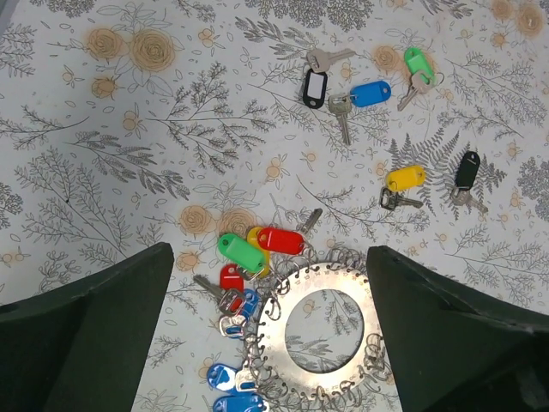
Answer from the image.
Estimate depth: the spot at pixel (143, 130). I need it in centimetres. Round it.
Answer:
30
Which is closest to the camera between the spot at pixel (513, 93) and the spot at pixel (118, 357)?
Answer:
spot at pixel (118, 357)
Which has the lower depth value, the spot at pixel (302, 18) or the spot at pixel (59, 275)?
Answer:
spot at pixel (59, 275)
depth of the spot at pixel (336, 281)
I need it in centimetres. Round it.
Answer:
34
